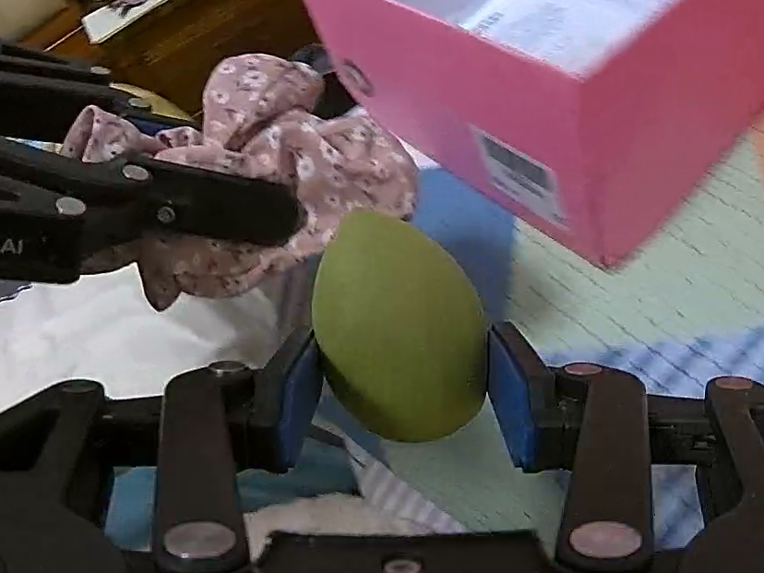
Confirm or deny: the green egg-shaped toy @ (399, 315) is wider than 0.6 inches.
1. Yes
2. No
1. Yes
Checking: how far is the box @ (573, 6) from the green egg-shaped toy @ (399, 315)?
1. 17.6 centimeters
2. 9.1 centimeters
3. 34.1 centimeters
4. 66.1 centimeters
3. 34.1 centimeters
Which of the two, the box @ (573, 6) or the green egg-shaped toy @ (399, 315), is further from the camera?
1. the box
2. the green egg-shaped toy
1. the box
